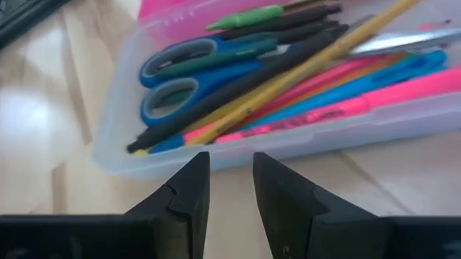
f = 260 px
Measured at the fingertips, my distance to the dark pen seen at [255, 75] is 0.063 m.
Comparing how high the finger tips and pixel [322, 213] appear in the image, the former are higher.
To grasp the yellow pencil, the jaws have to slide right.
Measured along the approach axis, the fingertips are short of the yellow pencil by 0.052 m.
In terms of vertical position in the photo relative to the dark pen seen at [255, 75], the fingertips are further down.
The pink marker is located 0.075 m from the end effector's fingertips.
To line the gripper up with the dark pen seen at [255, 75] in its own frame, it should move 0.018 m right and 0.025 m up.
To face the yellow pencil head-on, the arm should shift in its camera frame up.
